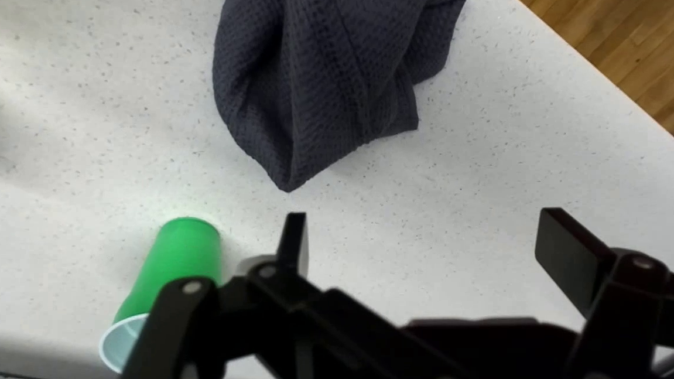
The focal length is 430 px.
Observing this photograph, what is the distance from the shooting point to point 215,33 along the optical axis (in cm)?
29.7

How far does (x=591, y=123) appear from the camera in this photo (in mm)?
376

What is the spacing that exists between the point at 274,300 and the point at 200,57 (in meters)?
0.25

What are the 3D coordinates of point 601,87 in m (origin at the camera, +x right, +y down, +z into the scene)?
(0.220, -0.085, 0.354)

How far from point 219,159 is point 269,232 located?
0.306 ft

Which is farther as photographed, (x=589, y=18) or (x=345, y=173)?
(x=589, y=18)

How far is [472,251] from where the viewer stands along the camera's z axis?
0.46 metres

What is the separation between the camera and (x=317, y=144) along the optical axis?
0.28 metres

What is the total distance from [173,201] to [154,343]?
0.31 meters

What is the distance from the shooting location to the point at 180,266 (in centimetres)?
33.1

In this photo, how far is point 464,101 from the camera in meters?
0.35

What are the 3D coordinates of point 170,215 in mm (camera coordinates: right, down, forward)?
(-150, 23, 390)

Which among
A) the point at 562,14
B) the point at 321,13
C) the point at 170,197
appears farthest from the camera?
the point at 562,14

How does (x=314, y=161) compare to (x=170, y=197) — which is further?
(x=170, y=197)

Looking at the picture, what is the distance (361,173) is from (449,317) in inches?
10.10

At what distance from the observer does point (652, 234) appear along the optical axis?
1.567 ft

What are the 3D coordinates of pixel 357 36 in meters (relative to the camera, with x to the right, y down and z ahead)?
(0.012, -0.089, 0.250)

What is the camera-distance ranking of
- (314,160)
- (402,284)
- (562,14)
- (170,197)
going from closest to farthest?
(314,160) < (170,197) < (402,284) < (562,14)

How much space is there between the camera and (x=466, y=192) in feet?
1.35

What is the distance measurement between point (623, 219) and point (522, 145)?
0.17 m

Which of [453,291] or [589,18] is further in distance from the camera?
[589,18]

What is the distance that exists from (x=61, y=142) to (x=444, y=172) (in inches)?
12.54

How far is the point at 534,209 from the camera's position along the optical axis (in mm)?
434
